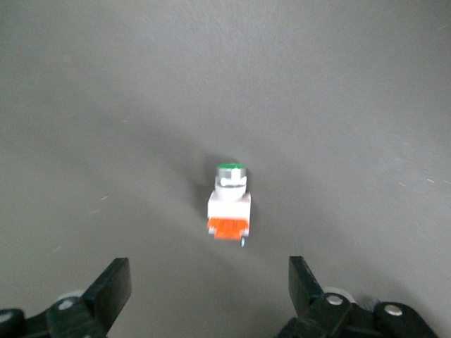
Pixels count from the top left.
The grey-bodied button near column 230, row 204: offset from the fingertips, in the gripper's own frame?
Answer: right by 0.5 inches / up by 1.1 inches / forward by 3.0 inches
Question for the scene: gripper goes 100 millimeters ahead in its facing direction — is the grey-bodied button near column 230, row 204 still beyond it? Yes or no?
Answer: no
